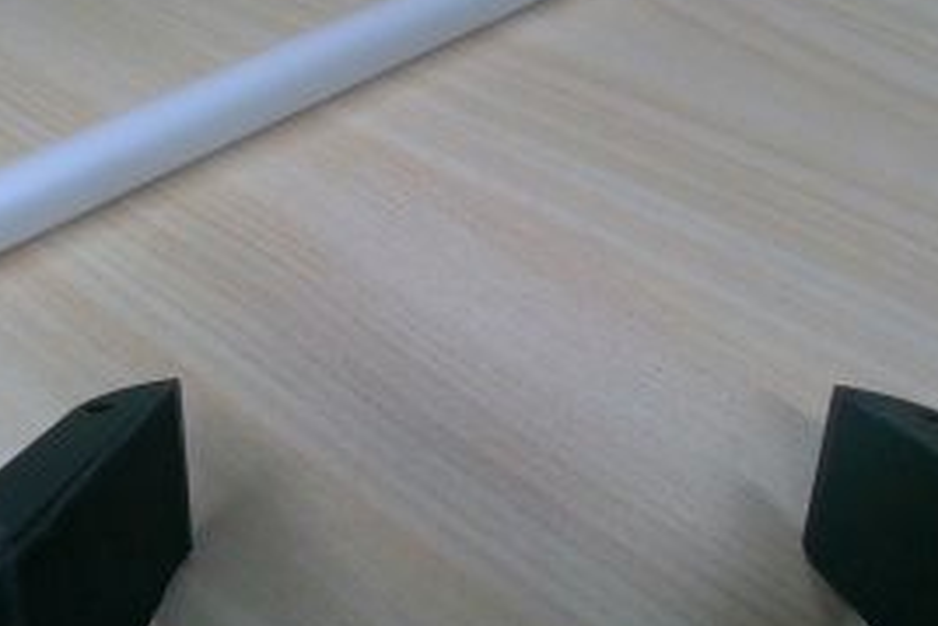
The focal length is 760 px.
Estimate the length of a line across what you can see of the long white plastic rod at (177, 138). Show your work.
Actual size ~ 1.1 cm
Endpoints: (160, 100), (188, 160)
Size in pixels = sqrt((188 - 160)**2 + (160 - 100)**2) = 66 px
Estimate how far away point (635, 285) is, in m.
0.121
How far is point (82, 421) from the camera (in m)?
0.072
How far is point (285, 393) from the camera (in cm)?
11.1
